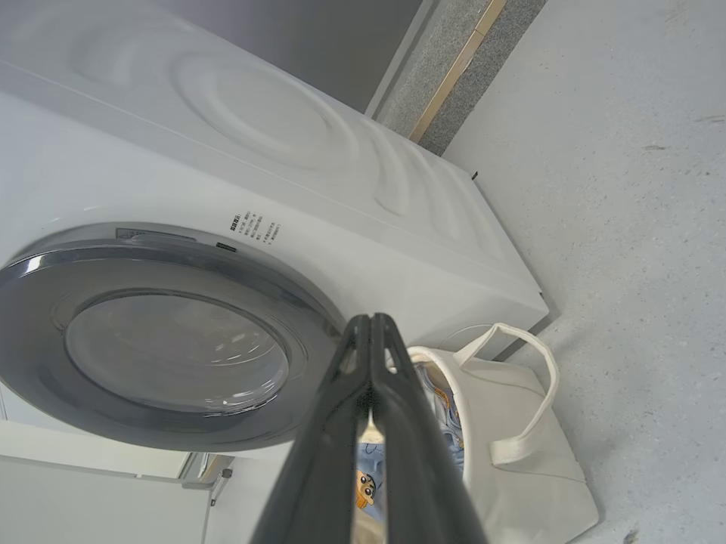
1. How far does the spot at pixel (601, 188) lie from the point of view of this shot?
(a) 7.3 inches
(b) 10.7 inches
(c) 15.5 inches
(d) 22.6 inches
d
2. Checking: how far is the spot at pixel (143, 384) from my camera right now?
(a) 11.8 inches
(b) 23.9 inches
b
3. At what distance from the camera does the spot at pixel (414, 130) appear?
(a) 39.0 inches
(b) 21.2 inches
a
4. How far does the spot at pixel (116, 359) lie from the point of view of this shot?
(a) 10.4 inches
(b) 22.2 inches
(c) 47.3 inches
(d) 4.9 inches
b
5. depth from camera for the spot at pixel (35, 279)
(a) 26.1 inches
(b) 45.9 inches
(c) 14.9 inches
c
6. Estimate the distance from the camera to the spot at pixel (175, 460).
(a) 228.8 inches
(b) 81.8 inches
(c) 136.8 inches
b
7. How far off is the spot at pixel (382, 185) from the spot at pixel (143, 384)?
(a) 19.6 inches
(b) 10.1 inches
a
